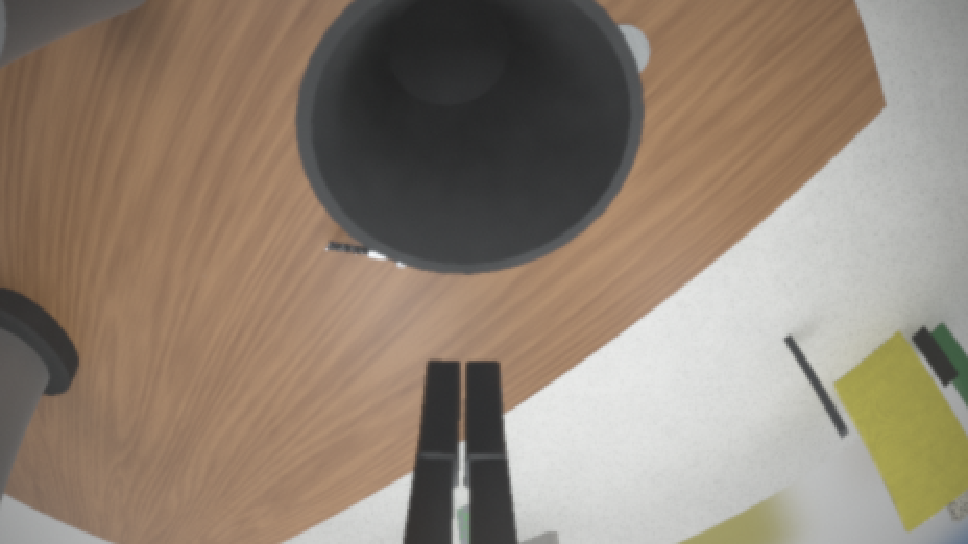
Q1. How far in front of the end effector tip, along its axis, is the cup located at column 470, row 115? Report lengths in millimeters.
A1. 77 millimeters

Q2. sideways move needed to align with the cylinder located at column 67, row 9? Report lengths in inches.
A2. left 4.0 inches

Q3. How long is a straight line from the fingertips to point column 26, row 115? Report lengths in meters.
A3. 0.219 meters

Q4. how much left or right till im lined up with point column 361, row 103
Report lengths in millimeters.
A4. left 27 millimeters

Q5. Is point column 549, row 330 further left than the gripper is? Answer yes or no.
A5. no

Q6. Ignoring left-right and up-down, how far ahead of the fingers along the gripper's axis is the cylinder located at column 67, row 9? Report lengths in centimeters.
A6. 2.0 centimeters

